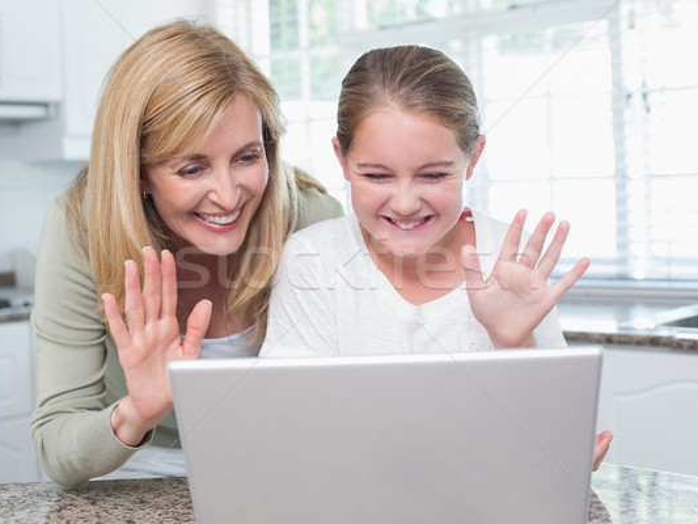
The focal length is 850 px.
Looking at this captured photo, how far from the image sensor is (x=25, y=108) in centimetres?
291

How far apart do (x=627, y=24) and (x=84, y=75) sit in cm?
186

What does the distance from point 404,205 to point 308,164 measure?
2.26 metres

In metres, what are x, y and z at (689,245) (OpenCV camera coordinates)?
(1.04, -0.05, 2.59)

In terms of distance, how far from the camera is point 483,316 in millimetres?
1150

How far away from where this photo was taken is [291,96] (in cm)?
351

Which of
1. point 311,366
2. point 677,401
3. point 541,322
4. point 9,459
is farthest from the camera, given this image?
point 9,459

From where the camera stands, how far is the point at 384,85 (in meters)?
1.31

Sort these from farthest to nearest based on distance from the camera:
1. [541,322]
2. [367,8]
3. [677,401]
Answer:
[367,8], [677,401], [541,322]

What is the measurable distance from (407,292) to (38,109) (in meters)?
2.05

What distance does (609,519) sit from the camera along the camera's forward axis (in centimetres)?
89

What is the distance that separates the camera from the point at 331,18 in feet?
11.1

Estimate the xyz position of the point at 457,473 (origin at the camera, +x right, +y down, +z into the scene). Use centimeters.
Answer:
(9, 18, 72)

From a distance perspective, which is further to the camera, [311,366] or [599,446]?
[599,446]

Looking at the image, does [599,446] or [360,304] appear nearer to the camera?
[599,446]

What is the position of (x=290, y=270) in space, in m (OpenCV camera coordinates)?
(-0.10, 0.01, 1.41)

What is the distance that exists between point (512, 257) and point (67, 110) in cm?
228

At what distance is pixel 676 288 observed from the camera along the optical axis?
2.52 meters

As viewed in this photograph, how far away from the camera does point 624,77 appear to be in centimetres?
267

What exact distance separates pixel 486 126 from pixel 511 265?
6.28 ft

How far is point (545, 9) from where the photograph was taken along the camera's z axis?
280 centimetres

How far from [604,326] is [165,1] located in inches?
87.6

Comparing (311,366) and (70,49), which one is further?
(70,49)
